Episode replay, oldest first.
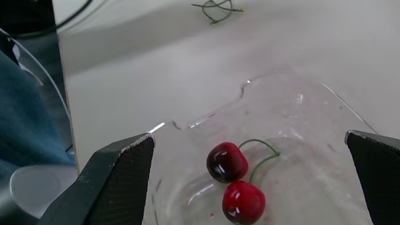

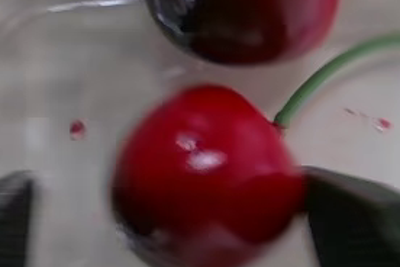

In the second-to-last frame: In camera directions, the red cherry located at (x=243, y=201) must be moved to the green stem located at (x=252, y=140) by 0.010 m to the right, 0.040 m up and 0.045 m forward.
